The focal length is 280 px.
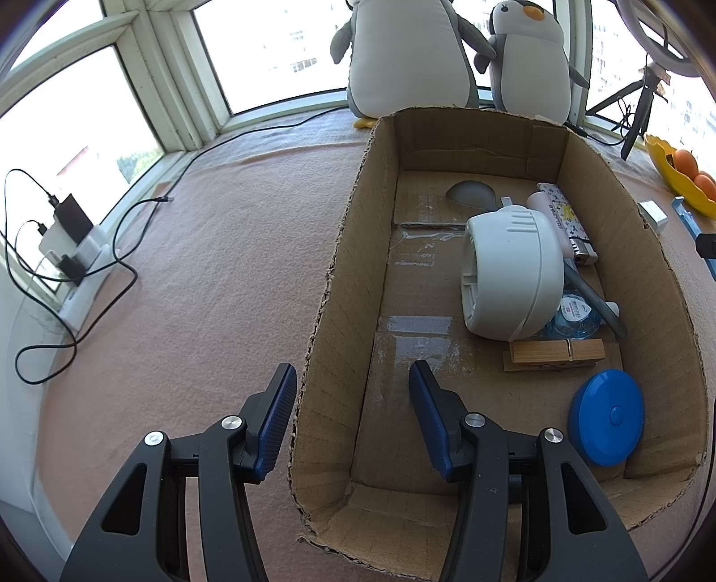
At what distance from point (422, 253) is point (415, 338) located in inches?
2.33

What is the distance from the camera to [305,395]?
0.075 m

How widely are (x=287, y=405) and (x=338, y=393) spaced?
2.3 centimetres

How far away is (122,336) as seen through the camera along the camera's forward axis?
0.188m

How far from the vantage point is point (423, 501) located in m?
0.093

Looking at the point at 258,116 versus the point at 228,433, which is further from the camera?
the point at 258,116

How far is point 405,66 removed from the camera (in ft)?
0.788

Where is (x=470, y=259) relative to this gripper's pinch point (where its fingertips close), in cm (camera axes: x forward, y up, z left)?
(0.3, 5.5, -6.1)

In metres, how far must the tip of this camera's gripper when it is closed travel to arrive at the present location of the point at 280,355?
0.048

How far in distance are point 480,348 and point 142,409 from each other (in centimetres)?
22.5

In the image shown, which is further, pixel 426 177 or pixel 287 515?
pixel 426 177

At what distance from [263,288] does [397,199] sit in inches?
4.69

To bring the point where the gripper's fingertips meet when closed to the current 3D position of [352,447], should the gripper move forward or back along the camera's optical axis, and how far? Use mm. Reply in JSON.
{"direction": "back", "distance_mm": 21}

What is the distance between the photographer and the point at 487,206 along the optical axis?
0.178 metres

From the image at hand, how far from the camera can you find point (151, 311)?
7.76 inches

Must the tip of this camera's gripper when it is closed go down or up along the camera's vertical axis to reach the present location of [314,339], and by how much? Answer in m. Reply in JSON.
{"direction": "up", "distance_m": 0.022}

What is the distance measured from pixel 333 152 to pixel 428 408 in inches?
11.30

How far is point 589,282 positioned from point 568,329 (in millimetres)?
60

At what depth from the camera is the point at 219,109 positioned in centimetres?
41.5

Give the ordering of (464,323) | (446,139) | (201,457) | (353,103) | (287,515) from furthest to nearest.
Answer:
(353,103) > (446,139) > (464,323) > (287,515) > (201,457)

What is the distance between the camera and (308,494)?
2.62 inches

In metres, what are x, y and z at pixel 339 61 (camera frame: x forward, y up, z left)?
(0.274, 0.324, 0.019)

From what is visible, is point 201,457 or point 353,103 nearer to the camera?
point 201,457

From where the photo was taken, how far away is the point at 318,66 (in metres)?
0.368

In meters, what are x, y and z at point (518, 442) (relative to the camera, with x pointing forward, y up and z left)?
(0.067, -0.045, -0.051)

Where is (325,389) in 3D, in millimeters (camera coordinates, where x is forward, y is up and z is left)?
(88, -30, 9)

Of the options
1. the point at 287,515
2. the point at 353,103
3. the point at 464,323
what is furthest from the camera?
the point at 353,103
